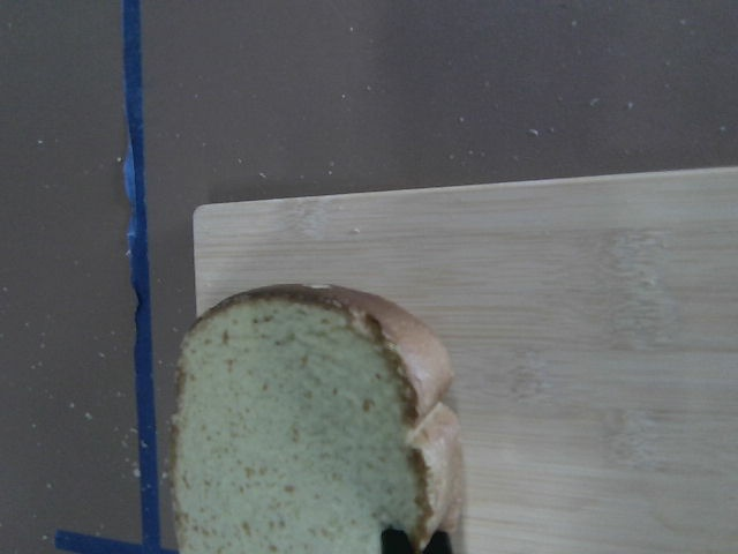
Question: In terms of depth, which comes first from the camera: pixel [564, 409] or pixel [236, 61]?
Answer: pixel [564, 409]

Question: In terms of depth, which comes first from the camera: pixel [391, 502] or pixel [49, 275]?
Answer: pixel [391, 502]

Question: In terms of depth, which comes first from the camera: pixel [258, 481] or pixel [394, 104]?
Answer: pixel [258, 481]

